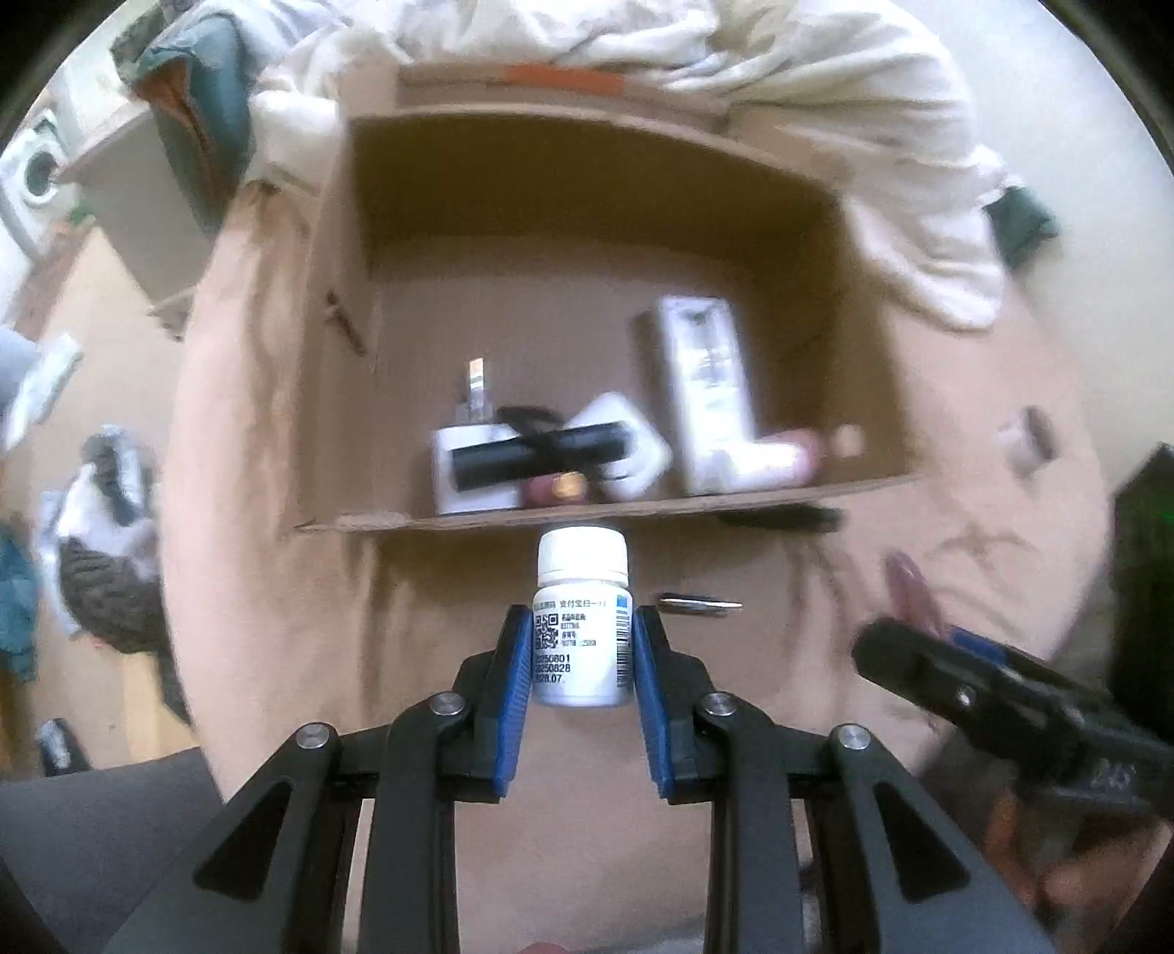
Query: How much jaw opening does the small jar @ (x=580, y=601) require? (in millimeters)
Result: 25 mm
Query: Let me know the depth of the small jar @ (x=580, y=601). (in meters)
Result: 0.110 m
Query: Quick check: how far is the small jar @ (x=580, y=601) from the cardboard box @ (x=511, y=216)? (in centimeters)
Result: 23.0 cm
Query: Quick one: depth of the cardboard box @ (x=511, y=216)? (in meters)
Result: 0.228 m
